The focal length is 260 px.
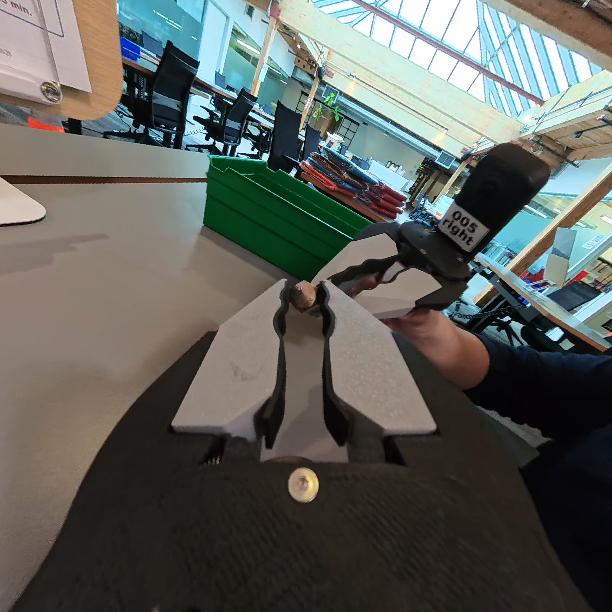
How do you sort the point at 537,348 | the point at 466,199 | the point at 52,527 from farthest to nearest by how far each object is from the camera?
the point at 537,348, the point at 466,199, the point at 52,527

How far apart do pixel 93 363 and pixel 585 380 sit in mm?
513

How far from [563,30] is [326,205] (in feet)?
14.536

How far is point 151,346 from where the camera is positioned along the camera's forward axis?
0.694 feet

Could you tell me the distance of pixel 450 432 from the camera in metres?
0.063

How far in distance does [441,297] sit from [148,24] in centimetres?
742.6

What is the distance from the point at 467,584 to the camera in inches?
1.53

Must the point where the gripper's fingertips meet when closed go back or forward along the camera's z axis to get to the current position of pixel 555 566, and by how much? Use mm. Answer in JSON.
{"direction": "back", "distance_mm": 109}

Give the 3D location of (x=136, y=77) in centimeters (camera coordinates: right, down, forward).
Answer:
(-160.3, -216.5, 243.0)

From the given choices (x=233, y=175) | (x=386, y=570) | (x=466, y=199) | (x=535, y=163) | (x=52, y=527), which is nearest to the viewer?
(x=386, y=570)

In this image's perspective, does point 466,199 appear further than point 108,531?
Yes

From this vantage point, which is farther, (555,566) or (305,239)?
(305,239)

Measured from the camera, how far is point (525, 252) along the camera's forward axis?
3.685 metres

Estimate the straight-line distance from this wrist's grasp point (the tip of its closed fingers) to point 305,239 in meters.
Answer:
0.242

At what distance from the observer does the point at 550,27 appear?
109.72 inches

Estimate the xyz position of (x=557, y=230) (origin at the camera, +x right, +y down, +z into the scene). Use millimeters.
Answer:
(2111, -632, 2154)

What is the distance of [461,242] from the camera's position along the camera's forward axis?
0.232m

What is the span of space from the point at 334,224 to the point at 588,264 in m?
5.820

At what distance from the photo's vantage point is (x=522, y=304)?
6.760ft

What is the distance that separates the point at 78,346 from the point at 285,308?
16.9 centimetres

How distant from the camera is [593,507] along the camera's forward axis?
244mm

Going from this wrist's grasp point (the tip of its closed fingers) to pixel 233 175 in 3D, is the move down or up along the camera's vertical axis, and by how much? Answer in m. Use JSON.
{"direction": "up", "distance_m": 0.168}

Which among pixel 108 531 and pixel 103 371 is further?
pixel 103 371

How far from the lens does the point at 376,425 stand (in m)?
0.064

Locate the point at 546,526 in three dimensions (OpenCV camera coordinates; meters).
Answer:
(0.242, 0.222, 0.258)

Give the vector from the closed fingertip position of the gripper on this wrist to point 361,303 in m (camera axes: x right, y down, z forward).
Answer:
(0.036, 0.013, 0.012)

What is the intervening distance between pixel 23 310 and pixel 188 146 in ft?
13.758
